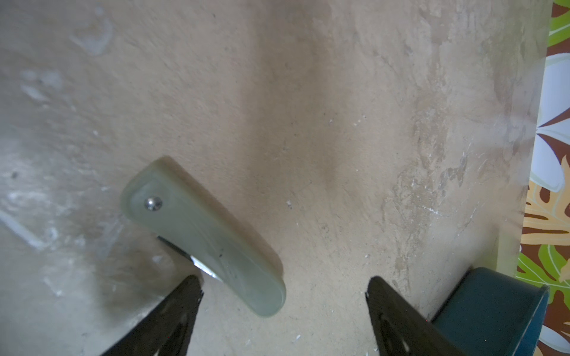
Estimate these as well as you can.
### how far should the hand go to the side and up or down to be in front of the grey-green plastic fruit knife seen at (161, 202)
4.8 centimetres to the left, 4.4 centimetres up.

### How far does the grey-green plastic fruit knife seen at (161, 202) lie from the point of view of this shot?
7.8 centimetres.

